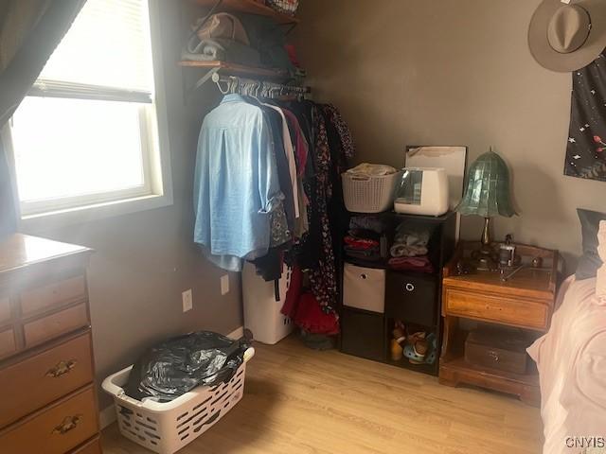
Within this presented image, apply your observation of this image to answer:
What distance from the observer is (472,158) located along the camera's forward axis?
2.70 metres

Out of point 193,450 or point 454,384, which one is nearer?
point 193,450

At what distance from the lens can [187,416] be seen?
2.00m

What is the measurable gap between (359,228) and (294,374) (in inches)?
37.1

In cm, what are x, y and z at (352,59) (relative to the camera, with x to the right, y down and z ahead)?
(32, -108, 296)

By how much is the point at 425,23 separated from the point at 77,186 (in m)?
2.11

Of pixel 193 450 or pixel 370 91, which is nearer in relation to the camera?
pixel 193 450

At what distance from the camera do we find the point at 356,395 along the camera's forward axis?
7.95 ft

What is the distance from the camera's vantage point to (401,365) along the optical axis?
2693 millimetres

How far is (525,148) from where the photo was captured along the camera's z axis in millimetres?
2547

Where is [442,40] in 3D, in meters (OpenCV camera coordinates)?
(0.81, -1.09, 2.68)

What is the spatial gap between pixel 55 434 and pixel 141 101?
4.82 feet

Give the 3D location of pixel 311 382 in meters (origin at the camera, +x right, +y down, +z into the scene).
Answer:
(0.05, 0.86, 2.55)

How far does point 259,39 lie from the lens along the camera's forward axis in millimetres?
2629

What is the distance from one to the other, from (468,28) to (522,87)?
0.45 metres

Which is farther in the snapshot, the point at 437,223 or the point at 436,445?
the point at 437,223

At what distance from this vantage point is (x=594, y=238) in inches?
89.0

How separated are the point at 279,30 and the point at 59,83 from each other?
1398 mm

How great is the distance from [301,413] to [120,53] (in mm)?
1929

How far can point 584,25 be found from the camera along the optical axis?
2.22m

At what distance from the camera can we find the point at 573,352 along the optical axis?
1.63 meters

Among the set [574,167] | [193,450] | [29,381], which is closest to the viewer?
[29,381]

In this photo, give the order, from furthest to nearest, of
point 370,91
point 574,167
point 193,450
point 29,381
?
point 370,91
point 574,167
point 193,450
point 29,381
